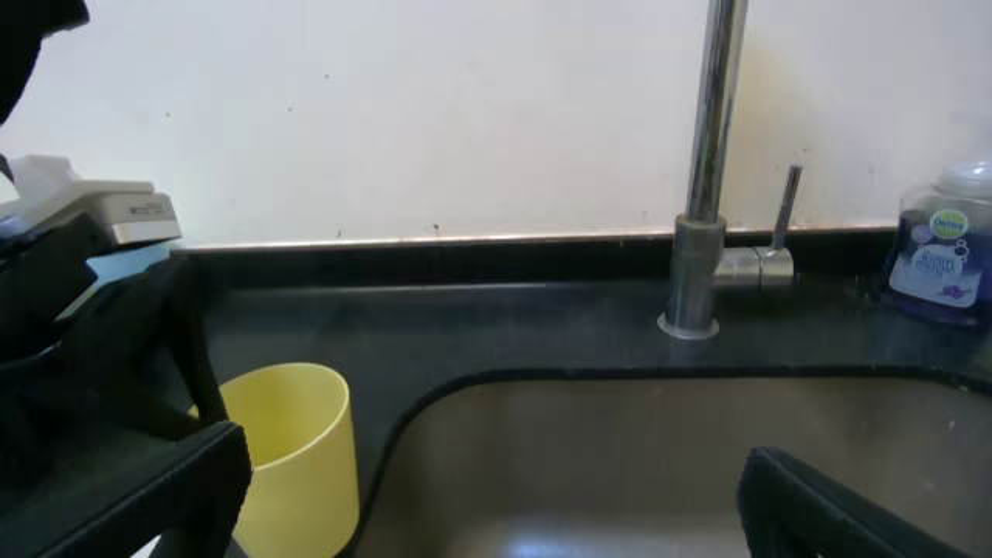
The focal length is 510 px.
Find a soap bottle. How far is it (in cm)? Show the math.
Location: (938, 265)
Opposite edges: (936, 180), (936, 321)
Span in pixels = 321 - 180 = 141 px
True span: about 11.2 cm
Depth = focal length * true span / span in pixels = 510 * 11.2 / 141 = 40.5 cm
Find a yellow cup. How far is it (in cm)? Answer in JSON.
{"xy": [287, 402], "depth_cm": 27.4}
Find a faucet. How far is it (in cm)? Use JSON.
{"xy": [710, 265], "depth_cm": 38.1}
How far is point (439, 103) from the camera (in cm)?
45.8
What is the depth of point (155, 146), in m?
0.49
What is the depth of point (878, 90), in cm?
43.0
